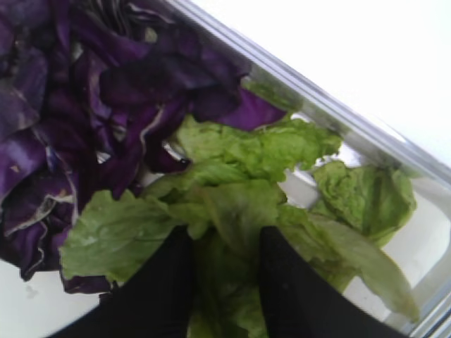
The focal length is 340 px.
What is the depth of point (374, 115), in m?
0.137
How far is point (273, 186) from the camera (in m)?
0.137
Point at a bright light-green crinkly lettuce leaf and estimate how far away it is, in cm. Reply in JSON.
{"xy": [262, 153], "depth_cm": 13.0}
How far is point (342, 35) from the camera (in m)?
0.133
